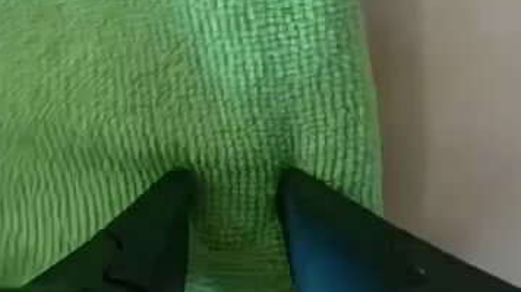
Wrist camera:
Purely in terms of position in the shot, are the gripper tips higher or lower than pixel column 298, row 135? lower
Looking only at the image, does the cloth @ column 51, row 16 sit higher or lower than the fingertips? higher
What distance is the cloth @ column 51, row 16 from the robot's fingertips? 6.1 cm
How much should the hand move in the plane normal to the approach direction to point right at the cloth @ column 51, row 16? left: 4.5 cm / up: 3.8 cm
